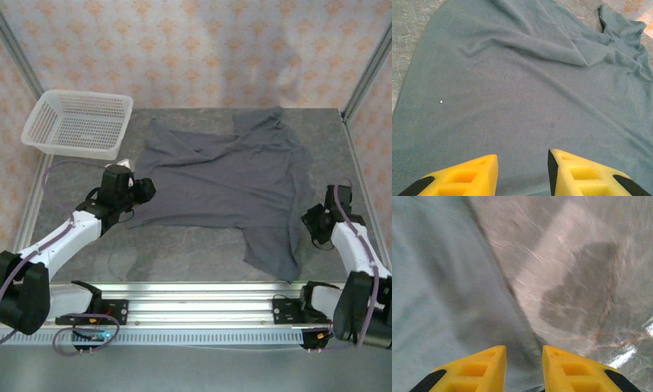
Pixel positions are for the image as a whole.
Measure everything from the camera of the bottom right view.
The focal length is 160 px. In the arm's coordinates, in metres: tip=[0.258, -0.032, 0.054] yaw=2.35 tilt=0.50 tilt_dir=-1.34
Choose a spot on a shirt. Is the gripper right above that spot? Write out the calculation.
Shirt: at (441, 278)
Spot straight below the gripper: (546, 326)
Error right in the picture ≈ -0.114 m
Error up in the picture ≈ 0.035 m
Picture right, in the arm's axes = (cos(yaw), sin(yaw)) = (cos(2.35), sin(2.35)) = (-0.703, 0.711)
Picture up, in the arm's axes = (-sin(yaw), cos(yaw)) = (-0.711, -0.703)
Move = error right × picture right + error up × picture up = -0.114 × (-0.703, 0.711) + 0.035 × (-0.711, -0.703) = (0.055, -0.106) m
Target = tip + move = (0.258, -0.032) + (0.055, -0.106) = (0.313, -0.138) m
Distance to move = √(0.055² + (-0.106)²) = 0.119 m
Lined up (within 0.02 m)? 0.119 ≥ 0.02, so no
